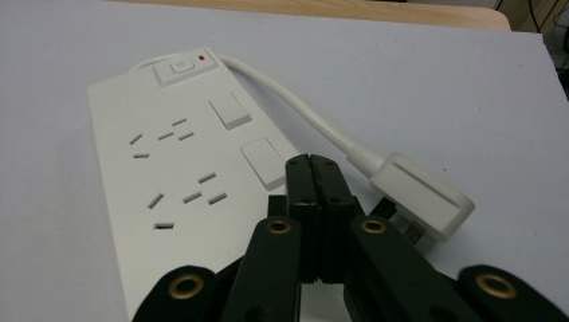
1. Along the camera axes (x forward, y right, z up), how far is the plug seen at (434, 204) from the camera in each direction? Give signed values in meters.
(0.103, 0.053, -0.016)
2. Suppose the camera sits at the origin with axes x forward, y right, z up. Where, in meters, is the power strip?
(0.140, -0.043, 0.005)
